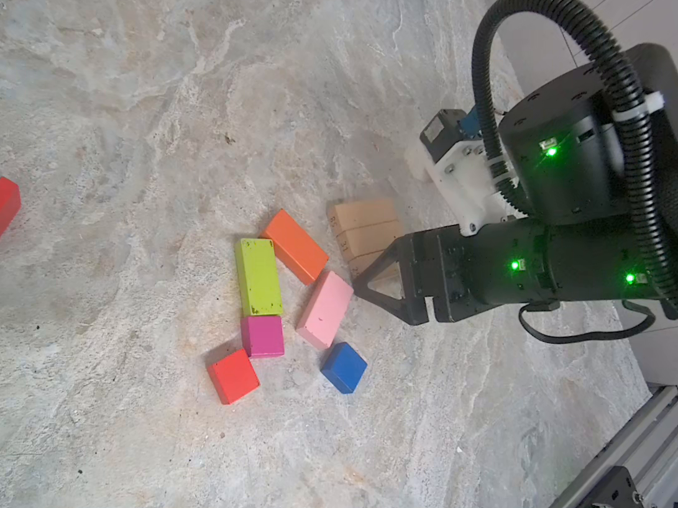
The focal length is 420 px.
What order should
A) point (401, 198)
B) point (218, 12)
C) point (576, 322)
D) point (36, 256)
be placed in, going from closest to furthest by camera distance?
point (36, 256)
point (218, 12)
point (401, 198)
point (576, 322)

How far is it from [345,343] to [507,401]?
0.758ft

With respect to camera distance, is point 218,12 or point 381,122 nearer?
point 218,12

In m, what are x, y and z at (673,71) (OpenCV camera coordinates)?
(0.153, -0.078, 0.247)

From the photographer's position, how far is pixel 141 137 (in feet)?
1.059

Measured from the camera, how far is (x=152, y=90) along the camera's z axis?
0.343 meters

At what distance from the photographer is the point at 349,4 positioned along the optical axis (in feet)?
1.773

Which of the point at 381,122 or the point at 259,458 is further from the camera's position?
the point at 381,122

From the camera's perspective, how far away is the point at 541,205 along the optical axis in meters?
0.264

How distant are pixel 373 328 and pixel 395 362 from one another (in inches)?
1.50

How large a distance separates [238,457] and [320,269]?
162 mm

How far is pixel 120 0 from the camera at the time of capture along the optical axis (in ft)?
1.156

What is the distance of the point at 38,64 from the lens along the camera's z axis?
0.291 metres

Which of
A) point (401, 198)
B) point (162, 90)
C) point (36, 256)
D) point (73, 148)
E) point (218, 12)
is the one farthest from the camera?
point (401, 198)

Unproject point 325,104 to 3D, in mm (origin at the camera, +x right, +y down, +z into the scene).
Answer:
(-20, -144, 463)

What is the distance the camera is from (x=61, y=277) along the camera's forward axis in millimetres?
253

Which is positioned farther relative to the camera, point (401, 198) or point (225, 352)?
point (401, 198)

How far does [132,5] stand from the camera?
0.358 meters

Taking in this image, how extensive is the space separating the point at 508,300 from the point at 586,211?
0.091 meters

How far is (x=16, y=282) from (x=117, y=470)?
0.440 feet

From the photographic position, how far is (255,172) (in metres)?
0.380

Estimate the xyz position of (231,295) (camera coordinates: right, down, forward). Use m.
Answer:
(-0.089, 0.032, 0.326)

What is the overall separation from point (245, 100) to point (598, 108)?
276 mm
